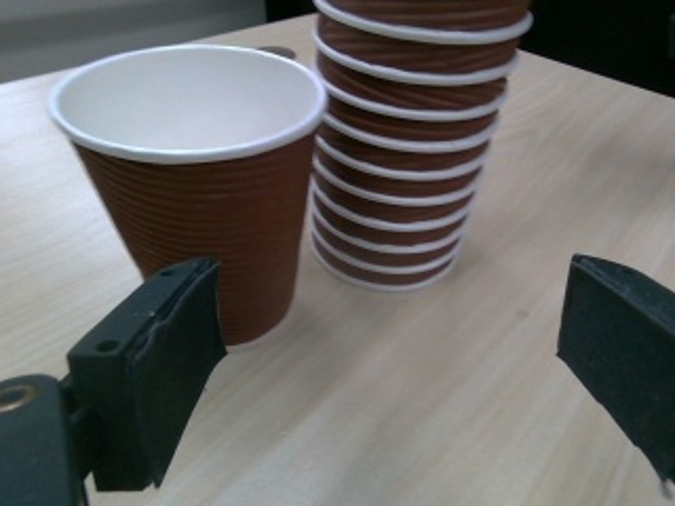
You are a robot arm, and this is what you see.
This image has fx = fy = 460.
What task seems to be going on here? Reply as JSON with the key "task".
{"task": "stacking paper cups"}
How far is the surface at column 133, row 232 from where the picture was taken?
15.9 centimeters.
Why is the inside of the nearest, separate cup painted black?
It isn't black; the inside of that cup is white.
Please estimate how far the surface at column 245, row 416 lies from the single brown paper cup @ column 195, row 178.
10.2 centimeters.
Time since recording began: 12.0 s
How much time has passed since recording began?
12.0 s have passed since recording began.
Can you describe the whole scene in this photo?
Dark gripper jaws reach in from the left and right edges over a light wood-grain surface. Between and beyond them are drinking vessels with ridged brown sides and pale rims, one standing alone and others piled together behind it. The far background includes a grey area and a very dark area.
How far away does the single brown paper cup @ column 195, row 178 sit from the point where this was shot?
13.5 centimeters.
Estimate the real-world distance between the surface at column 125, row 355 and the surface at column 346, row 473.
13.3 centimeters.
